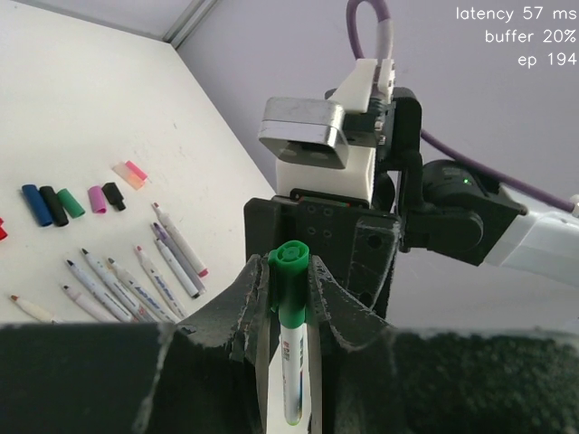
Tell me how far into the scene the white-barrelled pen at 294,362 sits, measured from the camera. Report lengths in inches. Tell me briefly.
Depth: 6.6 inches.
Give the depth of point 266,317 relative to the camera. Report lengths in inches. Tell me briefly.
About 4.6 inches.
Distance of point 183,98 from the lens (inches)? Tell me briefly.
It's roughly 25.7 inches from the lens.
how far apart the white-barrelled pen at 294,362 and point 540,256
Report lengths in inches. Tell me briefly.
The distance is about 8.8 inches.
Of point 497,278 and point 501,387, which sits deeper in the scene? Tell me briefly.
Point 497,278.
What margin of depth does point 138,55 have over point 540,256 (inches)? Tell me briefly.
Approximately 13.6 inches.
